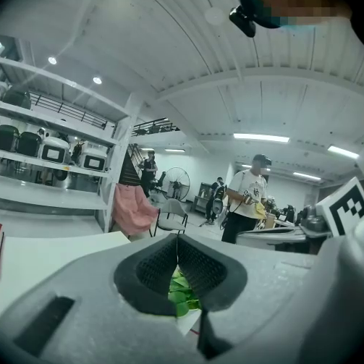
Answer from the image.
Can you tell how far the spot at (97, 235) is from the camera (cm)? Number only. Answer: 47.2
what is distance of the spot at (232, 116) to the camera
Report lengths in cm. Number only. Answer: 228.1
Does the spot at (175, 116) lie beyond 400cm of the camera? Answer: nope
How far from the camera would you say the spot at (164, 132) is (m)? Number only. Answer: 4.742
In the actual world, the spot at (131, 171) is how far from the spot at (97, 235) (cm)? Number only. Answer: 499.9
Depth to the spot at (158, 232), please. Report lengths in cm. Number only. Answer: 226.8
